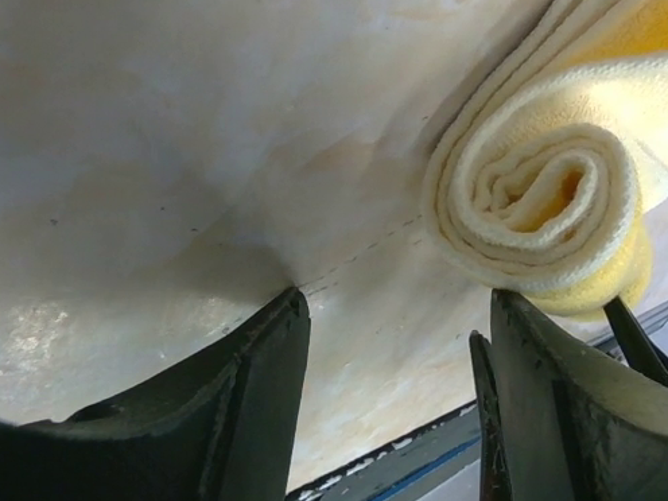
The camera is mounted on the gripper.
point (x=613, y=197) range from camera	122 mm
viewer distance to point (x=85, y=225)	100 mm
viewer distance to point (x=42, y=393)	123 mm
